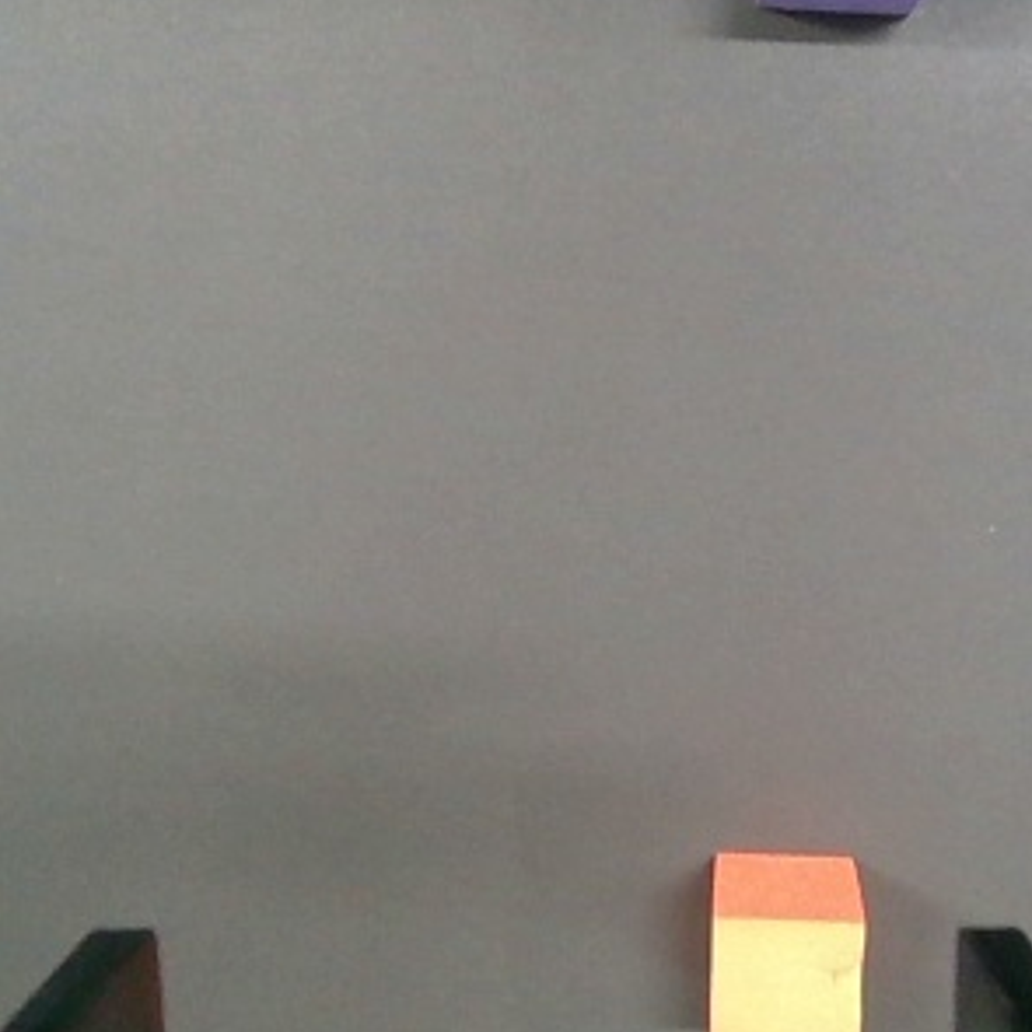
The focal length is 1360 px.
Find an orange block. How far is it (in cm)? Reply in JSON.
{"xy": [788, 911], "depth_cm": 55.0}
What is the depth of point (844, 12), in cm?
52.2
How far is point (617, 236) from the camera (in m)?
0.555
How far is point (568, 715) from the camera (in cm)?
59.0
